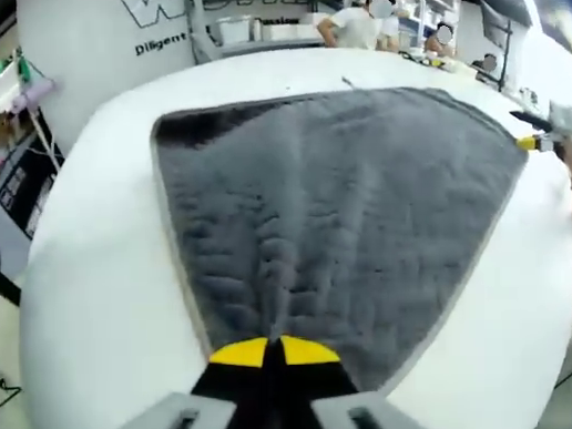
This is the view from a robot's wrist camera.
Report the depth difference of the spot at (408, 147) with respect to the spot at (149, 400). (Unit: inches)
6.2 in
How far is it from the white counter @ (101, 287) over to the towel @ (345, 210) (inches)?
8.4 in
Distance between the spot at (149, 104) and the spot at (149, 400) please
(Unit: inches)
22.8 in
